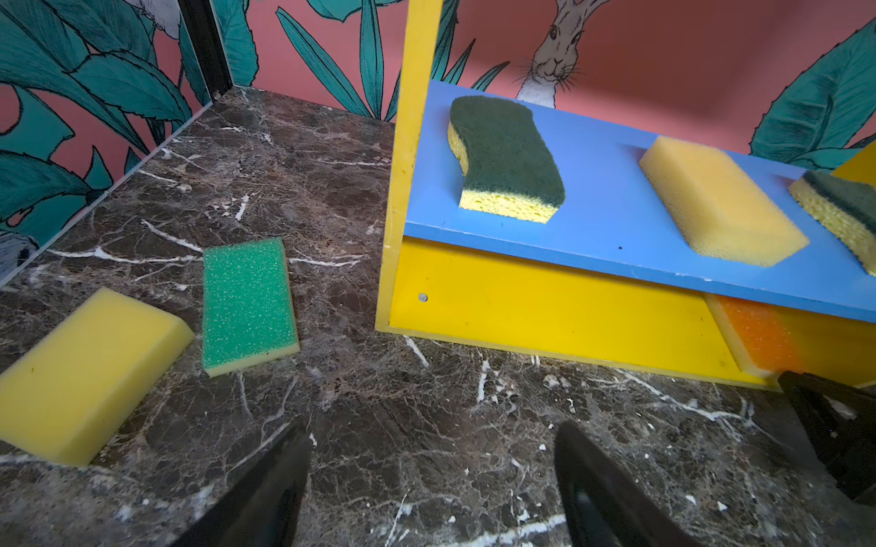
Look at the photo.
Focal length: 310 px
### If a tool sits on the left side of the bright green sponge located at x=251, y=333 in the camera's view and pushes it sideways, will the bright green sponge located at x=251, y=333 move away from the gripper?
no

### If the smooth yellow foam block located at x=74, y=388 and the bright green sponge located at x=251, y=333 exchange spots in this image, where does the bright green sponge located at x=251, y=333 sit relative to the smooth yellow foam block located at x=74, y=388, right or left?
left

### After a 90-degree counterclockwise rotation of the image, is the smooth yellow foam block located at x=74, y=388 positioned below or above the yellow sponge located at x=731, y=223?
below

